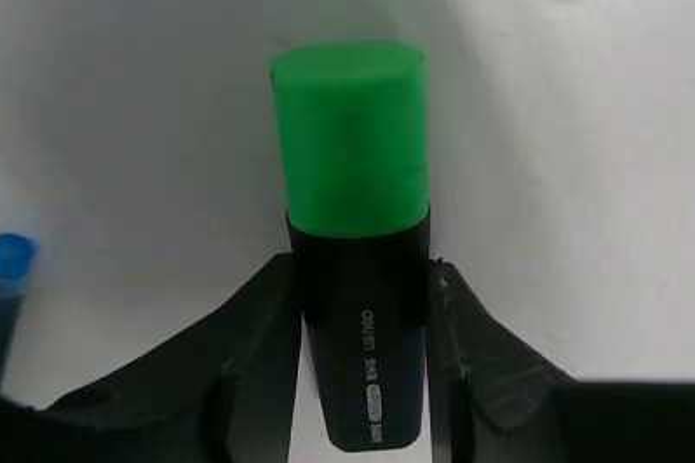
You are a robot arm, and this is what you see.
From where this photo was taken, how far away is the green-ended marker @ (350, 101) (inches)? ~4.5 in.
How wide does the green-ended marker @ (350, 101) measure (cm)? ~2.6 cm.
